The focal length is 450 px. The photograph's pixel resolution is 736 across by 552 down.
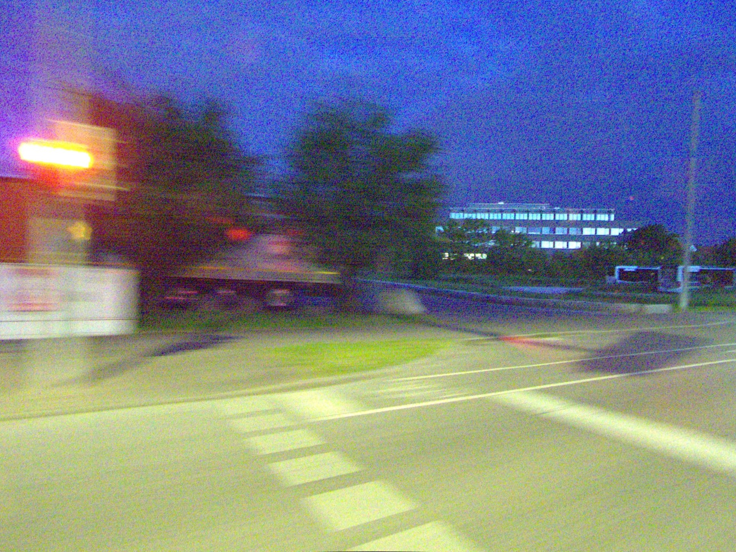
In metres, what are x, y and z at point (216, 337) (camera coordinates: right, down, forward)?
(-3.64, 1.41, 10.93)

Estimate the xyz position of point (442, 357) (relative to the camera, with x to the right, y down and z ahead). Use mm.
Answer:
(1483, 1563, 9022)

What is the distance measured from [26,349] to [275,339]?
484 centimetres

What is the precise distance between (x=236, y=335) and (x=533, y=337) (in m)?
8.04

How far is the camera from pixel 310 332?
474 inches

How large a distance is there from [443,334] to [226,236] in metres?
6.20

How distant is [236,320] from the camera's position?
13216 mm

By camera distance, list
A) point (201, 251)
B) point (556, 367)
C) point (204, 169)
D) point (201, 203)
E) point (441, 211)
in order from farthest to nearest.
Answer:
point (441, 211), point (201, 251), point (204, 169), point (201, 203), point (556, 367)

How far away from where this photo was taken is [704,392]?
6.54 m

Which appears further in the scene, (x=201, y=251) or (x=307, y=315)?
(x=307, y=315)

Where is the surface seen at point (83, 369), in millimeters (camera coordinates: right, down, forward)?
(-4689, 1482, 7554)

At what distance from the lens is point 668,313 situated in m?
19.5

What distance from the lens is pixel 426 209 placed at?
13983 mm

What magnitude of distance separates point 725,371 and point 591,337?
4.73 m

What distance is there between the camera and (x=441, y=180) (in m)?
14.1

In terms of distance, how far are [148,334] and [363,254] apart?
19.5ft

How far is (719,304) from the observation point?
2436 cm

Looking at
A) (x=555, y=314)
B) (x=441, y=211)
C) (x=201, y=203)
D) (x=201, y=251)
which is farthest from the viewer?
(x=555, y=314)

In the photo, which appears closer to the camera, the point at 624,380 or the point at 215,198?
the point at 624,380

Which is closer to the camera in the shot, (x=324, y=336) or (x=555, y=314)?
(x=324, y=336)

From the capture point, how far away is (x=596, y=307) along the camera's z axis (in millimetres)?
21410

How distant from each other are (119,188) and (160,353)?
3531 mm

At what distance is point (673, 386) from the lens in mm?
6910
